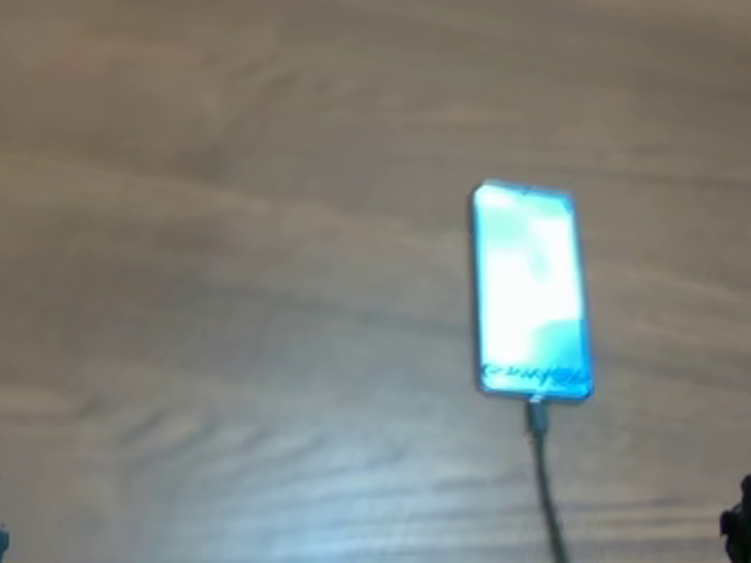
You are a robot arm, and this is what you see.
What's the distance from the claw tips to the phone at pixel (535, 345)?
The fingertips are 15.8 in from the phone at pixel (535, 345).
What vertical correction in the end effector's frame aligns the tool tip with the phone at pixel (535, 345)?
The TCP, moving up or down in the end effector's frame to center on the phone at pixel (535, 345), needs to go 7.4 in down.
